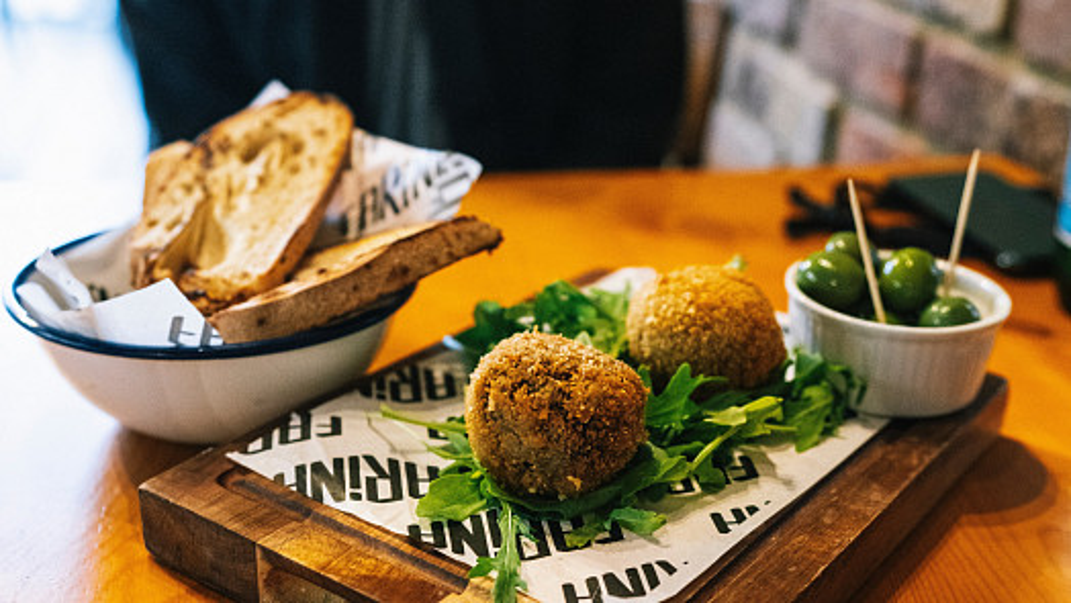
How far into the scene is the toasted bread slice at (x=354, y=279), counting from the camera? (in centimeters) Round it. 55 cm.
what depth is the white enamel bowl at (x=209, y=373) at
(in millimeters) The depth is 526 mm.
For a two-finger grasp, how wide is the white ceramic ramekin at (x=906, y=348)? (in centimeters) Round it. Close to 8 cm.
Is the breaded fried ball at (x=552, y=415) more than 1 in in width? Yes.
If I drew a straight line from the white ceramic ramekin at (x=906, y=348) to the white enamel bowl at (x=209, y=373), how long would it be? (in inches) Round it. That's roughly 10 in.
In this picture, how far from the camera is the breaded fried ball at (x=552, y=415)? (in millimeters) The breaded fried ball at (x=552, y=415) sits about 483 mm away.
